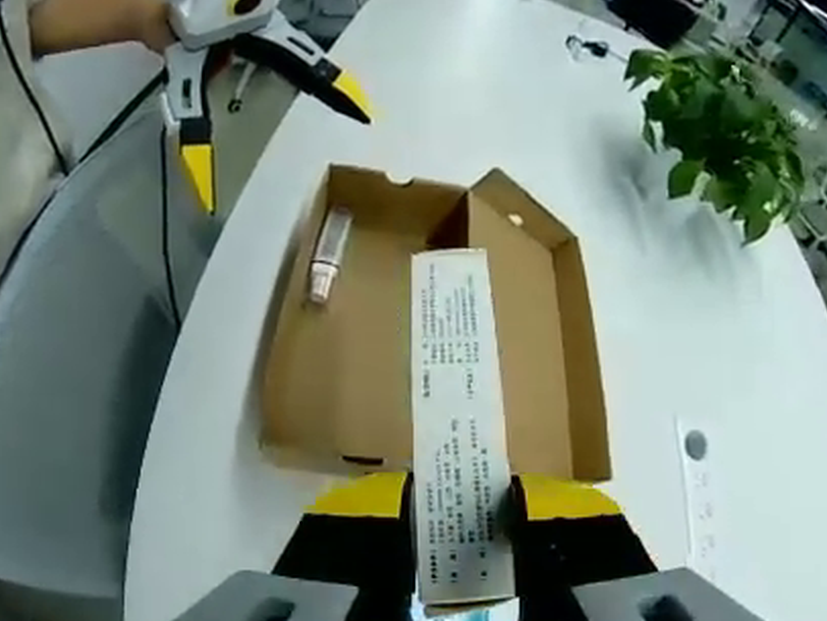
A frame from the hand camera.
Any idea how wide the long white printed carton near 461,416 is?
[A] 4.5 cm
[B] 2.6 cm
[B] 2.6 cm
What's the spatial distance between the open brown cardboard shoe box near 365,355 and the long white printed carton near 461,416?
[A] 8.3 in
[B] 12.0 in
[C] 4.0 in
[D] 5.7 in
[B] 12.0 in
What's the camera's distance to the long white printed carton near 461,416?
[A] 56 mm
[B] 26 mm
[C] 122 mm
[C] 122 mm
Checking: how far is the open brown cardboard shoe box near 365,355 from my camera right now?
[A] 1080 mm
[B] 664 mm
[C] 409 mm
[C] 409 mm
